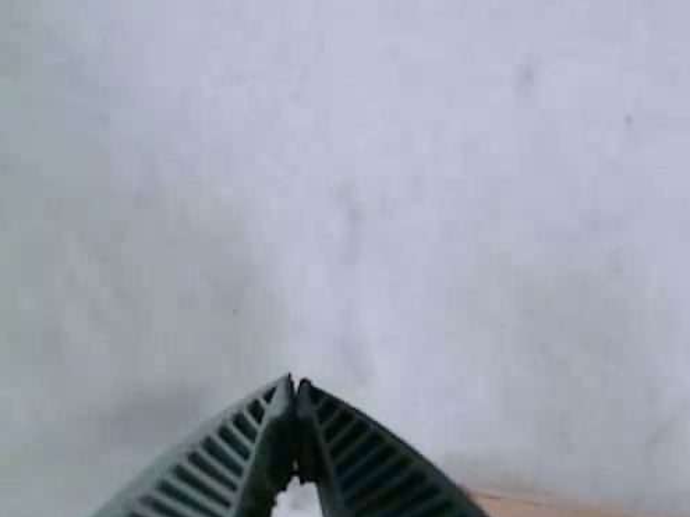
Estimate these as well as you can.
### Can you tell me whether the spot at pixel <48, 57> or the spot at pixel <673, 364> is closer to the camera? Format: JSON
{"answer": "spot at pixel <48, 57>"}

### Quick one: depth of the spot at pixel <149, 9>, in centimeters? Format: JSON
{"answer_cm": 13.0}

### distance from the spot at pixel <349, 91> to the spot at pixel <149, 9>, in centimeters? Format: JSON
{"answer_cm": 4.4}

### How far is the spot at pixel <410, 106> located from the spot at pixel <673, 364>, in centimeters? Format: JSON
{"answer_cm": 8.4}

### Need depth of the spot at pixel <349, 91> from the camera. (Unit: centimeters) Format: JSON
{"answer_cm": 13.7}

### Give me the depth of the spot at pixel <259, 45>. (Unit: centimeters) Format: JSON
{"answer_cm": 13.4}

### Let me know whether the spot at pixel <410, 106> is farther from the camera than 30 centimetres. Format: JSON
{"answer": false}

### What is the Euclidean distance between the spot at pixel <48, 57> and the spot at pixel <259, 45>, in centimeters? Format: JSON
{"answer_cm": 4.3}

